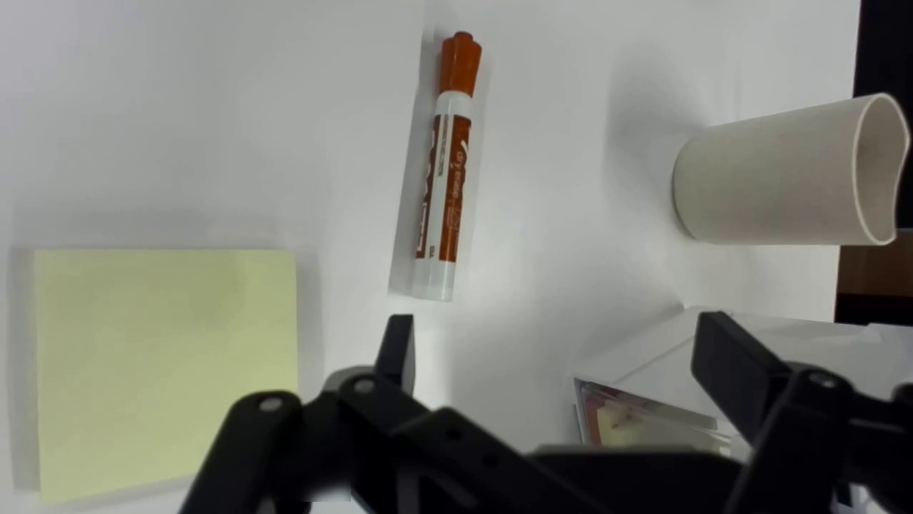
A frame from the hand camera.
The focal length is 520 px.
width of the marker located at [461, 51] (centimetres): 1.6
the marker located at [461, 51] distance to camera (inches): 9.0
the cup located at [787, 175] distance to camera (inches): 11.0
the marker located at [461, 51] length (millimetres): 117
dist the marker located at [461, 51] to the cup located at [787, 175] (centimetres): 18.7
